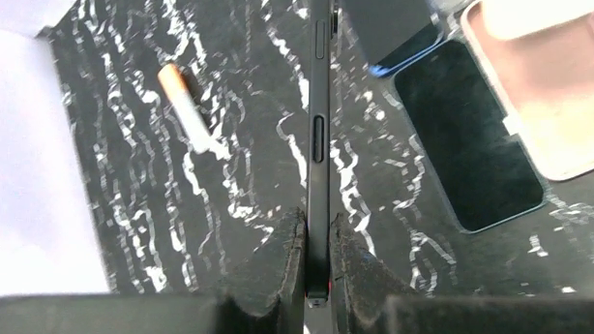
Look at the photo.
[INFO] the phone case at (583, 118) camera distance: 0.288 m.
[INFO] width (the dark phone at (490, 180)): 0.064 m.
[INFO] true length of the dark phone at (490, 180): 0.144 m.
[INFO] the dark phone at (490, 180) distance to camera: 0.318 m.
